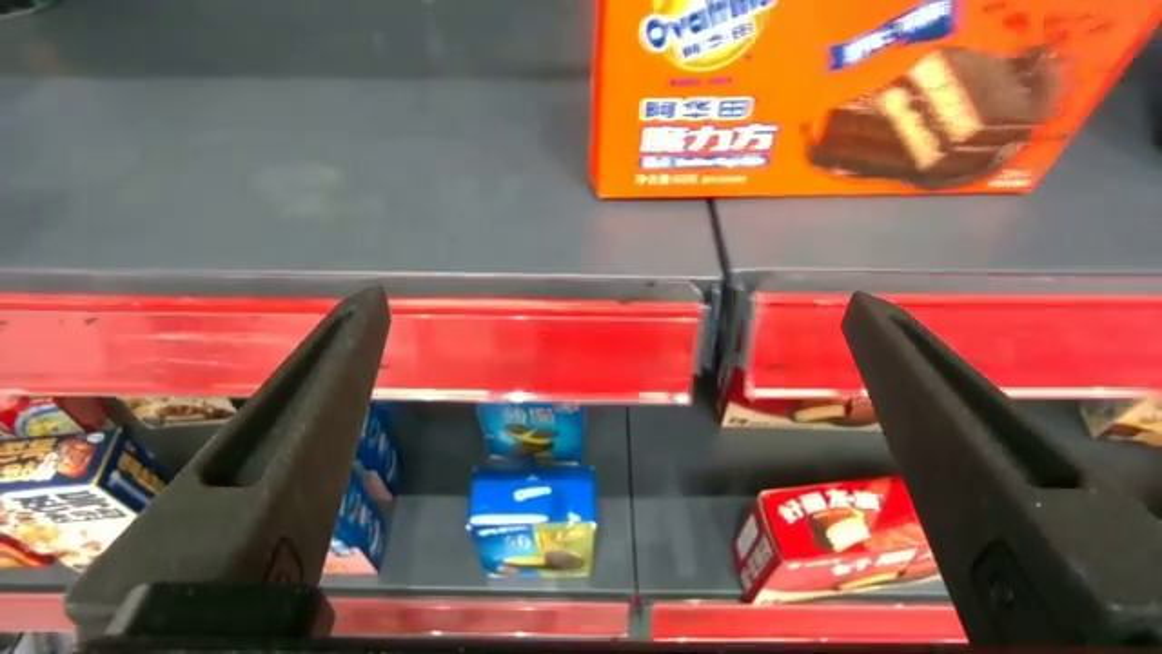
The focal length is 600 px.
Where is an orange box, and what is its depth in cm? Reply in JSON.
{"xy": [768, 97], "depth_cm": 20.9}
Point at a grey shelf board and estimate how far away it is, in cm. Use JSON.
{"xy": [1079, 229], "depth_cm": 23.0}
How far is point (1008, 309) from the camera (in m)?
0.212
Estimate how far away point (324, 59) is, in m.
0.319
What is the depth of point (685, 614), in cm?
55.5
